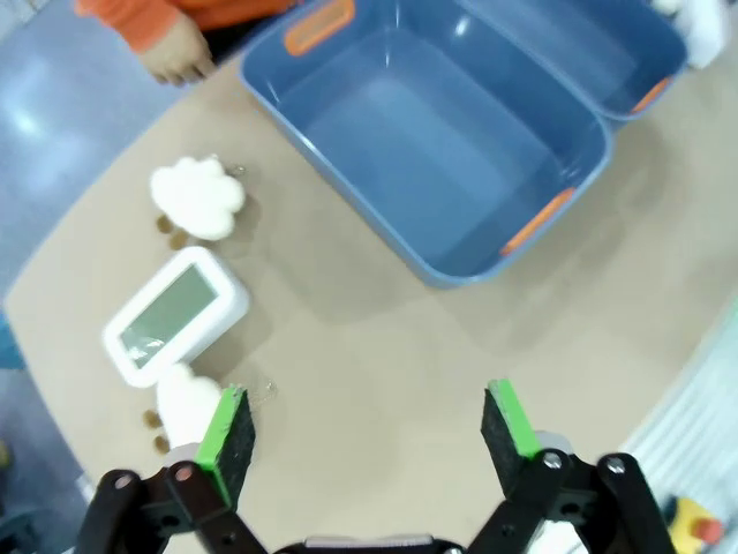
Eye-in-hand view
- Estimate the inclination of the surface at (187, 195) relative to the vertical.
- 87°.
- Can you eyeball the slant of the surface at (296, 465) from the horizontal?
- 0°.
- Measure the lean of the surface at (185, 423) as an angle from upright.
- 74°.
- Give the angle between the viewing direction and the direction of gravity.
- 8°.
